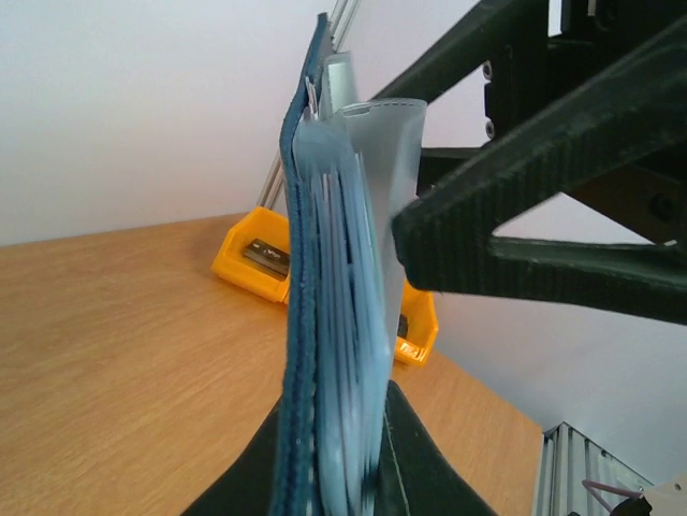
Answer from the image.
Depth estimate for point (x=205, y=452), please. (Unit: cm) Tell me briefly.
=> Point (x=205, y=452) has a depth from the camera of 41.0cm.
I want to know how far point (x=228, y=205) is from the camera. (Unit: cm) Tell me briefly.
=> The distance from the camera to point (x=228, y=205) is 85.5cm.
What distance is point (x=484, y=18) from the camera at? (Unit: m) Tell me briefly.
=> Point (x=484, y=18) appears at a camera distance of 0.120m.
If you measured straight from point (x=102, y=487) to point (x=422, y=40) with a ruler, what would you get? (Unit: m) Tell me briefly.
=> Point (x=102, y=487) and point (x=422, y=40) are 0.772m apart.
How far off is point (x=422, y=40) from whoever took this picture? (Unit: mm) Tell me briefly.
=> The range from the camera to point (x=422, y=40) is 737mm.
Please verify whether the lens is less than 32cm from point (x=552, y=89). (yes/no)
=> yes
